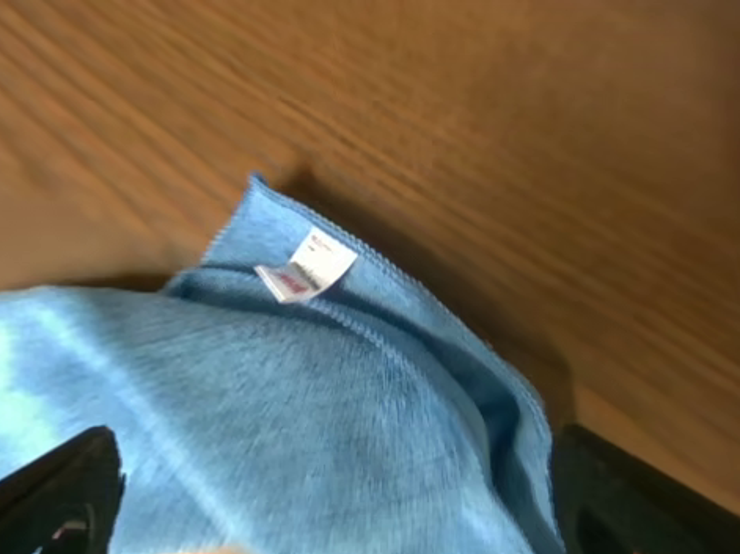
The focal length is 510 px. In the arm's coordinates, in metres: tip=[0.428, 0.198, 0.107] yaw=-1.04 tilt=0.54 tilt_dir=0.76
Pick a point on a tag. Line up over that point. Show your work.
Tag: at (297, 281)
Going straight down, the gripper lands at: (362, 398)
Error right in the image ~ -0.026 m
Error up in the image ~ 0.044 m
Image right, in the arm's axes = (cos(yaw), sin(yaw)) = (cos(-1.04), sin(-1.04)) = (0.506, -0.862)
Image up, in the arm's axes = (-sin(yaw), cos(yaw)) = (0.862, 0.506)
Move = error right * image right + error up * image up = -0.026 * (0.506, -0.862) + 0.044 * (0.862, 0.506) = (0.025, 0.045) m
Goal = tip + move = (0.428, 0.198) + (0.025, 0.045) = (0.453, 0.243) m
Distance to move = sqrt(0.025**2 + 0.045**2) = 0.051 m
Already lined up (within 0.02 m)? 0.051 >= 0.02, so no
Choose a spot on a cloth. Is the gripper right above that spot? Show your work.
Cloth: at (326, 422)
Going straight down, the gripper lands at: (362, 398)
Error right in the image ~ -0.013 m
Error up in the image ~ -0.009 m
Image right, in the arm's axes = (cos(yaw), sin(yaw)) = (cos(-1.04), sin(-1.04)) = (0.506, -0.862)
Image up, in the arm's axes = (-sin(yaw), cos(yaw)) = (0.862, 0.506)
Move = error right * image right + error up * image up = -0.013 * (0.506, -0.862) + (-0.009) * (0.862, 0.506) = (-0.014, 0.007) m
Goal = tip + move = (0.428, 0.198) + (-0.014, 0.007) = (0.414, 0.205) m
Distance to move = sqrt((-0.014)**2 + 0.007**2) = 0.016 m
Lined up (within 0.02 m)? 0.016 < 0.02, so yes
